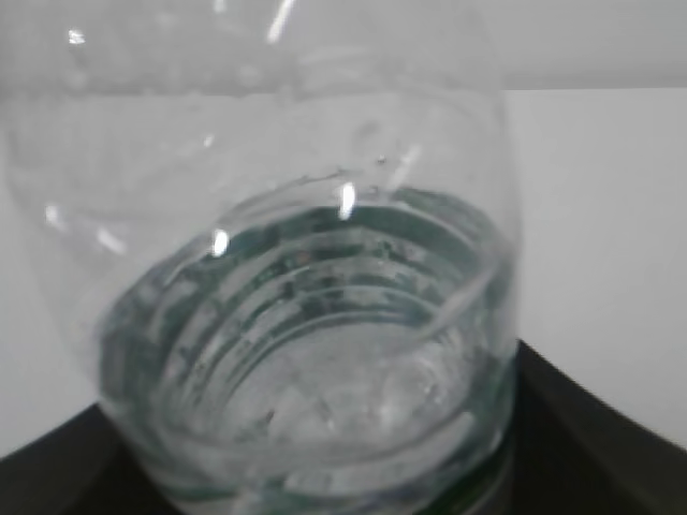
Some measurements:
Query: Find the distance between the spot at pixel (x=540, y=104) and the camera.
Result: 30.8 cm.
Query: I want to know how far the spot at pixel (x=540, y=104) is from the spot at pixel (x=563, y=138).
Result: 4.4 cm.
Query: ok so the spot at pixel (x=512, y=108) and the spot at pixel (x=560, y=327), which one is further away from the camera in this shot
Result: The spot at pixel (x=512, y=108).
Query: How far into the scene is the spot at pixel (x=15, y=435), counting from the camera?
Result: 17.8 cm.
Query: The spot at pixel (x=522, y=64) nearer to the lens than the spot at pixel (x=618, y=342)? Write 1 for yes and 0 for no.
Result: 0
